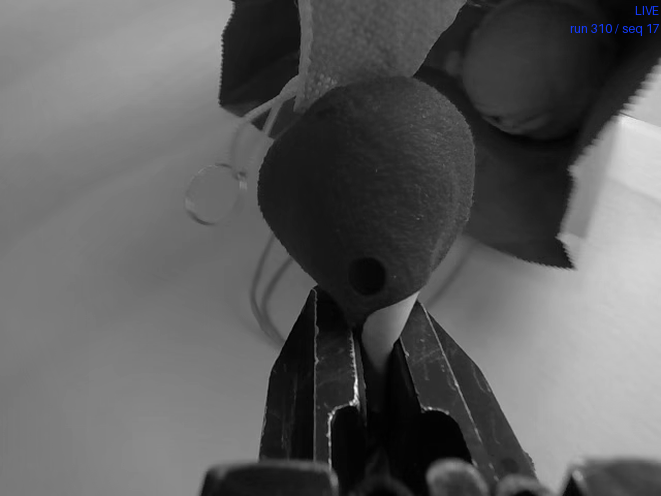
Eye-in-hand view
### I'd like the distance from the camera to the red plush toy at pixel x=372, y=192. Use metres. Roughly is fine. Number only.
0.06

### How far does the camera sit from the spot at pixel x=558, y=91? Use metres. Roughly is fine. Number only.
0.19

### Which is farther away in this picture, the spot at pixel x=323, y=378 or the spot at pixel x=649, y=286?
spot at pixel x=649, y=286

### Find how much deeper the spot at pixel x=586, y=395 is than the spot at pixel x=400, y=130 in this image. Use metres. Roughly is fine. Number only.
0.10

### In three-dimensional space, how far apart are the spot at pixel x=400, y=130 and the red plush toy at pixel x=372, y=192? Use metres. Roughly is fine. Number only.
0.01

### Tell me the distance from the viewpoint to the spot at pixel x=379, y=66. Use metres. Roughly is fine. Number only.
0.07

